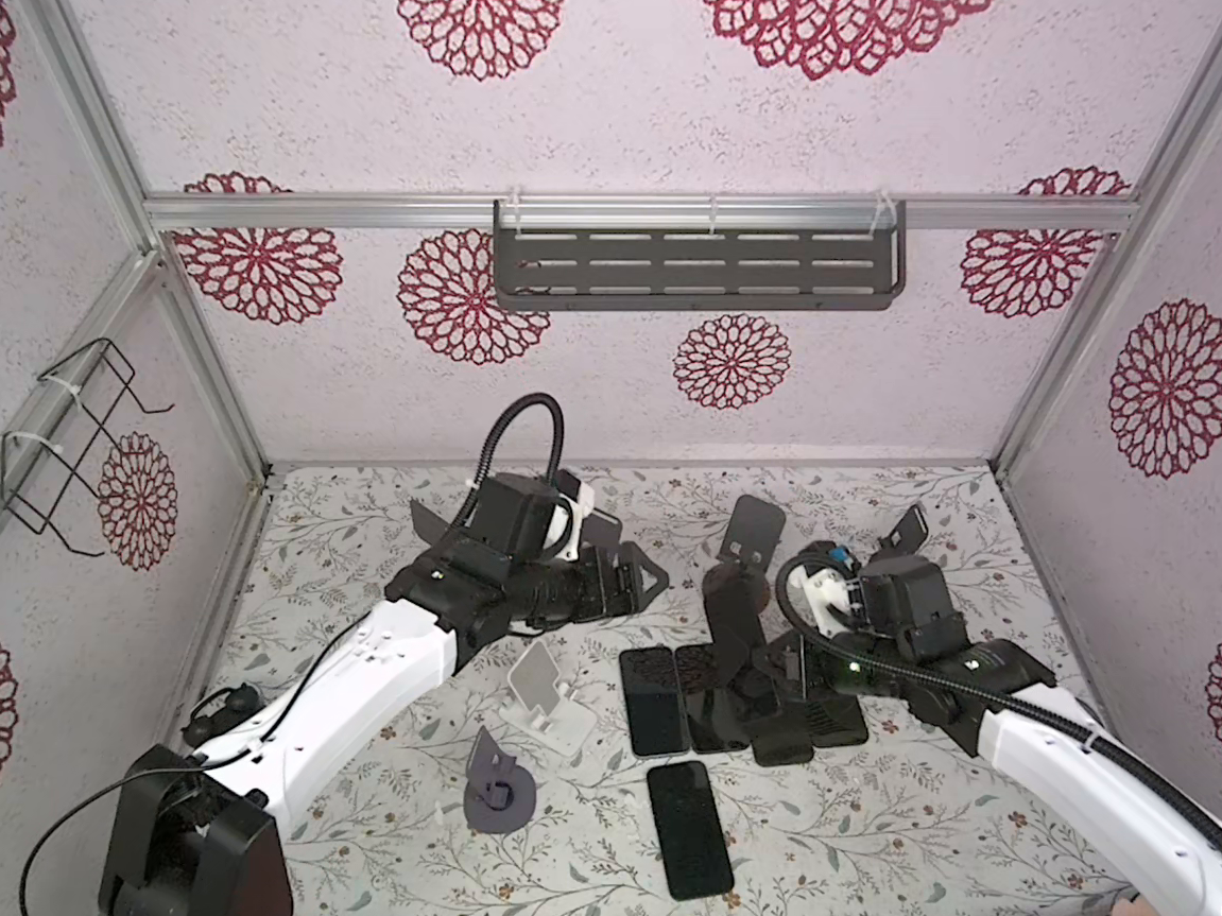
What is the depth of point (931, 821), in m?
0.89
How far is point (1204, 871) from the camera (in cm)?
43.9
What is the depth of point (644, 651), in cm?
102.9
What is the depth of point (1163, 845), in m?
0.46
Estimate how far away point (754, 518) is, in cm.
101.0
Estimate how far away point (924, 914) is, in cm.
82.5
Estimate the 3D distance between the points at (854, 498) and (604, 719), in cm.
53.2
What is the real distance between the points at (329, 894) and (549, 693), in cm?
31.3
